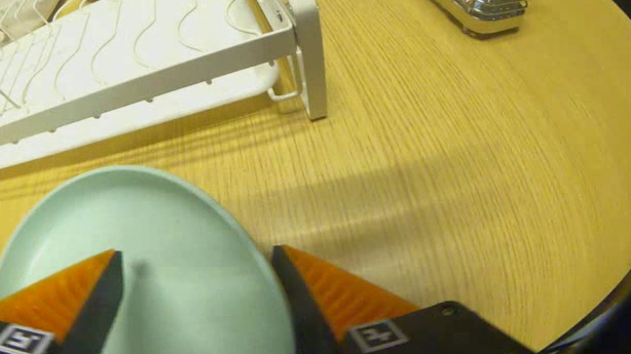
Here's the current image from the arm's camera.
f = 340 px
1. From the camera's point of view, which is nearer: pixel (422, 234) or pixel (439, 89)?
Pixel (422, 234).
2. depth from camera for pixel (392, 205)
Measure in centimetres.
18.3cm.
3. Can you tell how much farther the camera is from pixel (148, 129) than from pixel (339, 217) (centimetres)?
3.5cm.
4. Which sits in front relative to the camera, pixel (284, 259) or pixel (302, 106)?
Pixel (284, 259).
